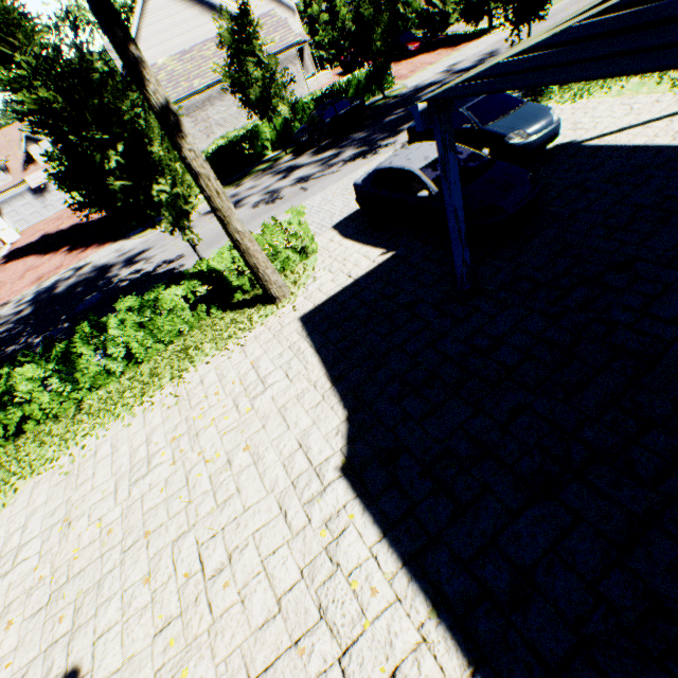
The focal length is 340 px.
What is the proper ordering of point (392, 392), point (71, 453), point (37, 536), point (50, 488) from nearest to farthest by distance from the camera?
point (392, 392) → point (37, 536) → point (50, 488) → point (71, 453)

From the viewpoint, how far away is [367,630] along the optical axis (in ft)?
11.3

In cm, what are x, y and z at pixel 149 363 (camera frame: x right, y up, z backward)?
(-498, -66, -893)

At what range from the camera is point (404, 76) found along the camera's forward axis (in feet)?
88.3

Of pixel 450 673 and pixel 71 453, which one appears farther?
pixel 71 453

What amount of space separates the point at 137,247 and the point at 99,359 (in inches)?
431

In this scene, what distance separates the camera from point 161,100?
630 centimetres

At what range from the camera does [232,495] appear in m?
5.16

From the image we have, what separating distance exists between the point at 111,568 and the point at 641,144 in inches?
535

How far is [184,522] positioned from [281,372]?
9.63 ft

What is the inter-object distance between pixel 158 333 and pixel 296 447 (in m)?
5.77

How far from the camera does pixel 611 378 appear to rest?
4.39 metres

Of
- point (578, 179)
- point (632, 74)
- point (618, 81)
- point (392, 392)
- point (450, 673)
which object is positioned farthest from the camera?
point (618, 81)

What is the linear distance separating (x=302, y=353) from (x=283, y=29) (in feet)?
95.0

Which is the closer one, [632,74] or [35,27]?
[632,74]

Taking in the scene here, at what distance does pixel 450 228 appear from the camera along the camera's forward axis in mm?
5766

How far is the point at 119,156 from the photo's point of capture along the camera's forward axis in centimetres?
875

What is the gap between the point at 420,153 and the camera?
8.15m

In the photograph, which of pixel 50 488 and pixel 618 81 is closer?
pixel 50 488

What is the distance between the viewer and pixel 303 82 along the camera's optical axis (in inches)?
1017

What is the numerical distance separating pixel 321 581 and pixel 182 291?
7490 millimetres

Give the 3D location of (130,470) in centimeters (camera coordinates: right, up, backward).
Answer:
(-388, -246, -631)

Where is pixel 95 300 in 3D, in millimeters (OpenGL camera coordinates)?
(-10360, 1648, -14445)
